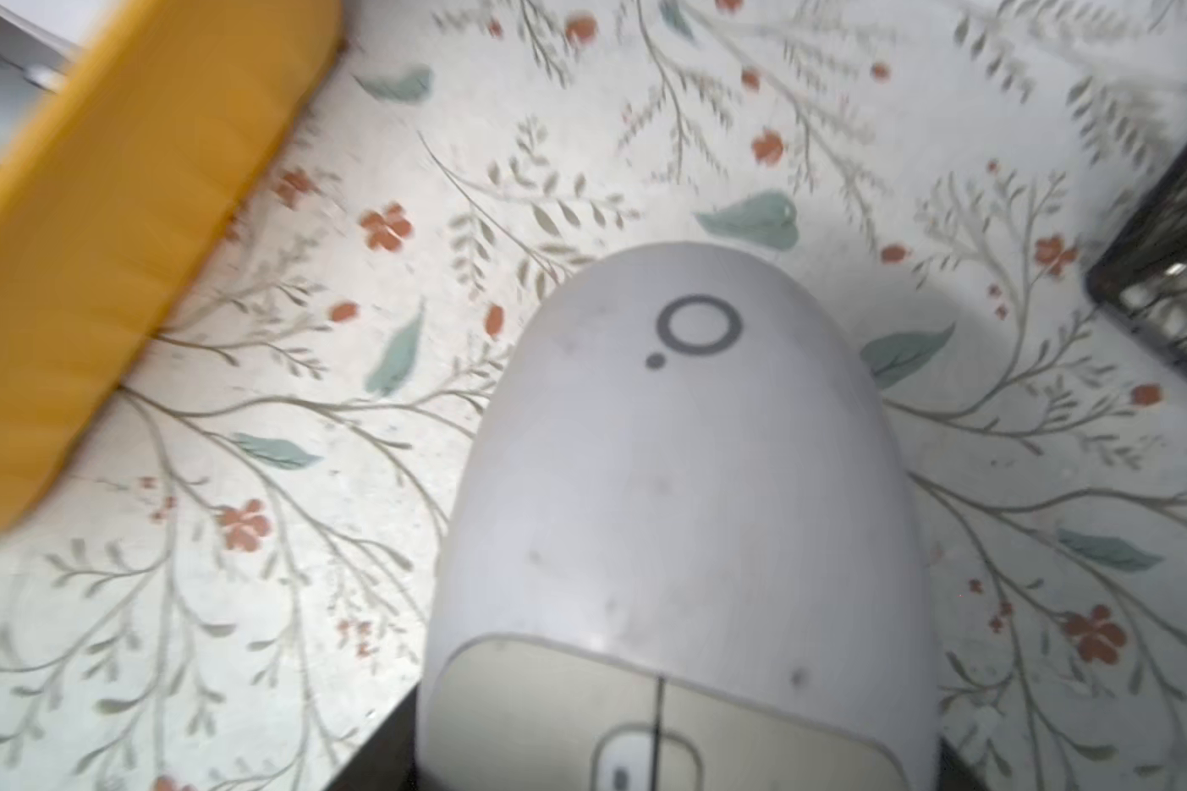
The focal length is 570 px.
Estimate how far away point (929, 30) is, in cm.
19.6
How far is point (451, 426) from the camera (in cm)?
17.5
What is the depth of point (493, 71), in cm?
19.7
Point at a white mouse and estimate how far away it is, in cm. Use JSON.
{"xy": [683, 716], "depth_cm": 5.6}
